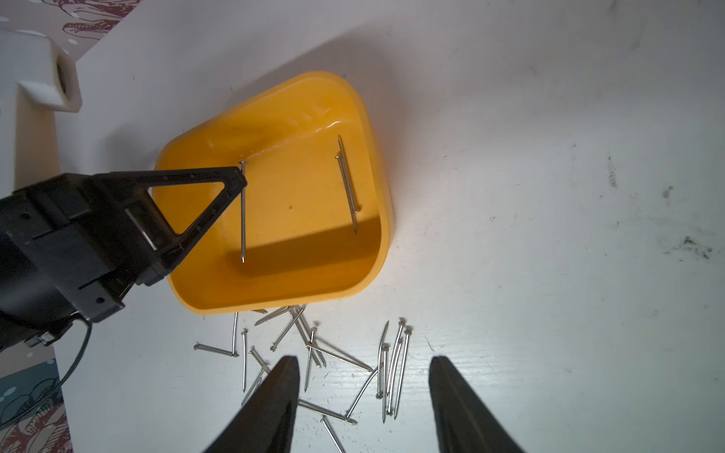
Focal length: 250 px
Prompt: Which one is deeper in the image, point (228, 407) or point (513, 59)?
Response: point (228, 407)

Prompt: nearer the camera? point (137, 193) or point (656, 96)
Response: point (137, 193)

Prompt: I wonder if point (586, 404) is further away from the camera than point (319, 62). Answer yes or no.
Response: No.

